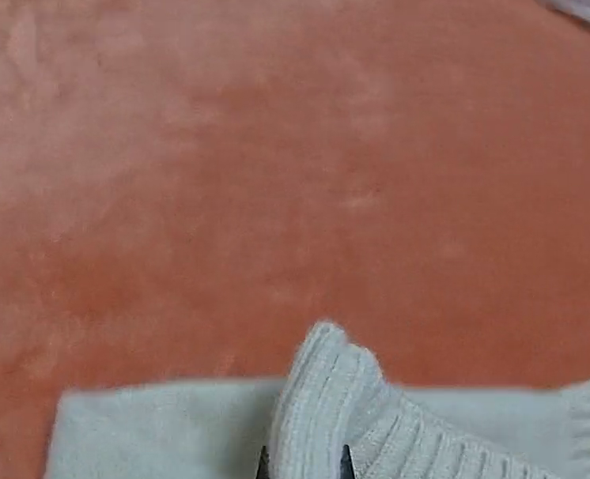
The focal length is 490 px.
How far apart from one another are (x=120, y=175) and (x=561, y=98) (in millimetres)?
406

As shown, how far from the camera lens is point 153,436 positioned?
0.13 m

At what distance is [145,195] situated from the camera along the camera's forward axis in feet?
0.65

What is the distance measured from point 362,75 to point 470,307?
170mm

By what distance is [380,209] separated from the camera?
235 mm

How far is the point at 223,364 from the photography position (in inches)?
6.51

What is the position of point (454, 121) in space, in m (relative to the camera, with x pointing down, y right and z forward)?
(-0.082, 0.104, 0.308)

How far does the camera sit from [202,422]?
0.14 meters

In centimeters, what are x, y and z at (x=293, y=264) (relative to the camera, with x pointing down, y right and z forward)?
(1.0, 0.0, 20.0)

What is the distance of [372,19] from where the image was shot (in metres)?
0.37

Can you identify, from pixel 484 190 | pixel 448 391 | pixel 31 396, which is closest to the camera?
pixel 31 396

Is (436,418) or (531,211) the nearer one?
(436,418)

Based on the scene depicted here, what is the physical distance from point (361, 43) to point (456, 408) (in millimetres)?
268

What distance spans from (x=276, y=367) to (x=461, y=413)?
7.0 centimetres

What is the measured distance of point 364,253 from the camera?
215 millimetres

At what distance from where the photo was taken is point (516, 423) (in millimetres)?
163

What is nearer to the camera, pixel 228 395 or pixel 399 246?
pixel 228 395

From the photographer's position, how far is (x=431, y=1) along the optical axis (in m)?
0.45

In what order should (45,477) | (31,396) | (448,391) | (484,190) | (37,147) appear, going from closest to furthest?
(45,477)
(31,396)
(448,391)
(37,147)
(484,190)

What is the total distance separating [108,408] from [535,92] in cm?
42.1

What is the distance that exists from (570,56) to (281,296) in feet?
1.78

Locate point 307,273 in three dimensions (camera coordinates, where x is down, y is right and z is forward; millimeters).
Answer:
(14, 5, 200)
